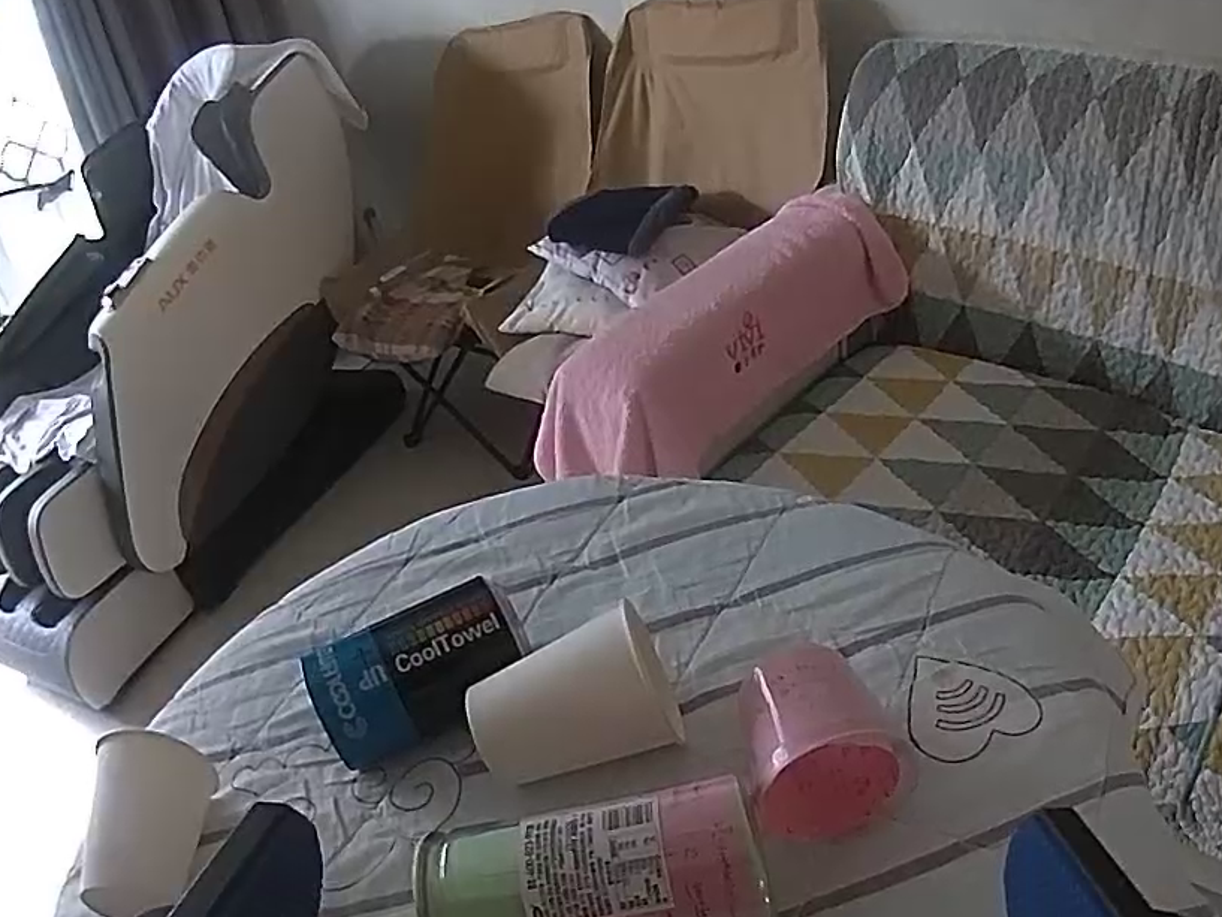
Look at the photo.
If x runs from the photo's left edge rightward, is the pink cup at <826, 756>'s x minus the white paper cup at <578, 702>'s x negative?
No.
If the white paper cup at <578, 702>'s image x-coordinate (increasing rightward) were mistakenly reported using the pink cup at <826, 756>'s, would the value be too small or too large?
Too large.
